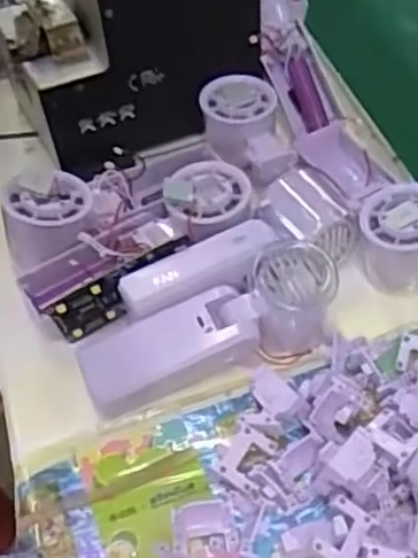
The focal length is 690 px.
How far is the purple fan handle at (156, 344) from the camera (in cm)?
43.3
